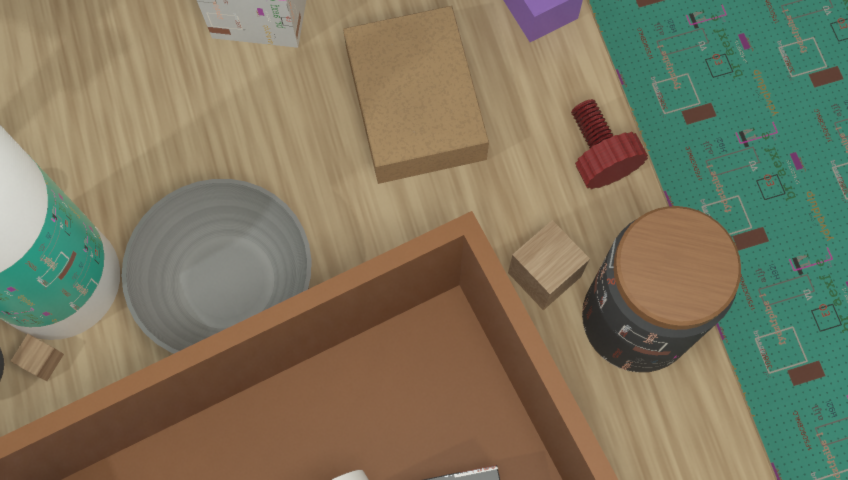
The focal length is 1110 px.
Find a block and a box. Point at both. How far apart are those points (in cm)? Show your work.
Block: at (547, 265), depth ≈ 73.6 cm
Box: at (416, 94), depth ≈ 78.5 cm
Gap in the image plane ≈ 14.9 cm
Depth gap = 78.5 - 73.6 = 4.9 cm
Straight-line distance = √(gap in the image plane² + depth gap²) = √(14.9² + 4.9²) = 15.7 cm
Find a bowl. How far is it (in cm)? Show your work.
Location: (212, 260)
Opposite edges: (125, 295), (294, 214)
Span in pixels = √((294 - 125)² + (295 - 214)²) = 187 px
Real span ≈ 12.5 cm
Depth = focal length × real span / span in pixels = 1110 × 12.5 / 187 = 74.2 cm
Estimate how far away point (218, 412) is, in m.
0.751
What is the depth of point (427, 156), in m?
0.773
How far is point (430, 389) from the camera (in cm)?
75.5
